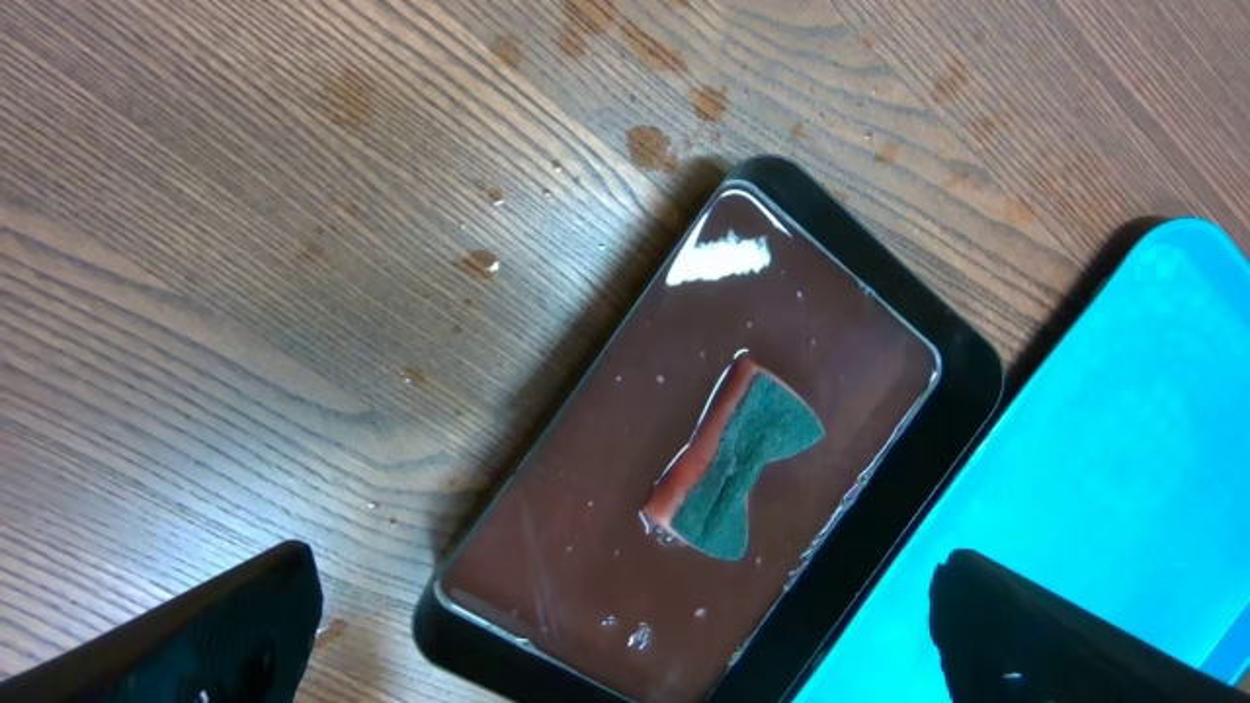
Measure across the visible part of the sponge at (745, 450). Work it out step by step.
Actual size: about 9.1 cm
Edge pixels: (686, 543), (786, 387)
Apparent size = sqrt((786 - 686)^2 + (543 - 387)^2) = 185 px
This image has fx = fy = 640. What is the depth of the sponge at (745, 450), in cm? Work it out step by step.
Distance from the camera = focal length * actual size / apparent size = 640 * 9.1 / 185 = 31.5 cm
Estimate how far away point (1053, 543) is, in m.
0.398
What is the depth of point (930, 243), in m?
0.344
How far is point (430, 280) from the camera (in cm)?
28.7
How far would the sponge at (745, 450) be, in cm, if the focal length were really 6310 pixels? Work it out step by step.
Distance from the camera = focal length * actual size / apparent size = 6310 * 9.1 / 185 = 310.4 cm
